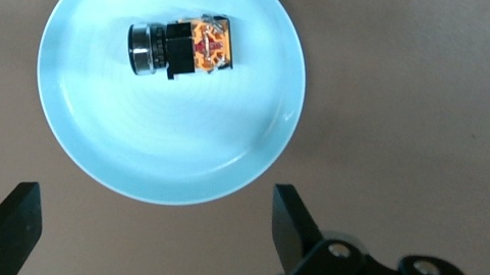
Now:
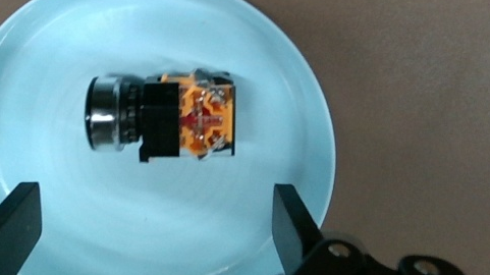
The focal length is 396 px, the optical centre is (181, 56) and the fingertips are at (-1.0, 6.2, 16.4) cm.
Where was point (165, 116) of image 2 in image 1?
[183, 44]
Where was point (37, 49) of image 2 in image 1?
[89, 9]
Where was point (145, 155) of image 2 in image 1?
[171, 74]
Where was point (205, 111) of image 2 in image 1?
[210, 39]
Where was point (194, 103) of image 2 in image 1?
[202, 34]
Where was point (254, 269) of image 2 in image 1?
[257, 158]
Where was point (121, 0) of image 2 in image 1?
out of view
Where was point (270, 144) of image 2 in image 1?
[259, 61]
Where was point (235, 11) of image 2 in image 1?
out of view
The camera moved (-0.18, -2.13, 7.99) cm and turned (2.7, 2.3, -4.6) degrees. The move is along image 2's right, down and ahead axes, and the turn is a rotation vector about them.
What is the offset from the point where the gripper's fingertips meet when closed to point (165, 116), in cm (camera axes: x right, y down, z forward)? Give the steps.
Same point in image 1: (183, 44)
Lens distortion: small
Without the rotation = (183, 44) rotated by (-2.7, -2.3, 4.6) degrees = (167, 62)
Shift in y = 62 − 116 = -54 px
Pixels from centre = 62 − 56 = 6 px
Depth = (focal length × move down − pixels from centre × move ahead) / shift = (396 × (-2.13) − 6 × 7.99) / (-54) = (-843.48 − 47.94) / (-54) = -891.42 / (-54) = 16.5 cm
Right of the camera = (x − centre x) × depth / focal length = (165 − 181) × 16.5 / 396 = -0.7 cm
Down from the camera = (y − centre y) × depth / focal length = (116 − 56) × 16.5 / 396 = 2.5 cm
Offset = (right, down, depth) − fingertips = (-0.7, 2.5, 16.5) − (-1.0, 6.2, 16.4) = (0.3, -3.7, 0.1) cm
Would closing now pinch that exact spot? no
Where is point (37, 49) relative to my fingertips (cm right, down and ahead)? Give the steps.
Same point in image 1: (89, 9)
Lens distortion: small
Without the rotation = (89, 9) rotated by (-2.7, -2.3, 4.6) degrees = (76, 20)
Shift in x = 76 − 37 = 39 px
Pixels from centre = 76 − 181 = -105 px
Depth = (focal length × move right − pixels from centre × move ahead) / shift = (396 × (-0.18) − (-105) × 7.99) / 39 = (-71.28 − (-838.95)) / 39 = 767.67 / 39 = 19.7 cm
Right of the camera = (x − centre x) × depth / focal length = (37 − 181) × 19.7 / 396 = -7.2 cm
Down from the camera = (y − centre y) × depth / focal length = (49 − 56) × 19.7 / 396 = -0.3 cm
Offset = (right, down, depth) − fingertips = (-7.2, -0.3, 19.7) − (-1.0, 6.2, 16.4) = (-6.2, -6.5, 3.3) cm
Would closing now pinch that exact spot? no
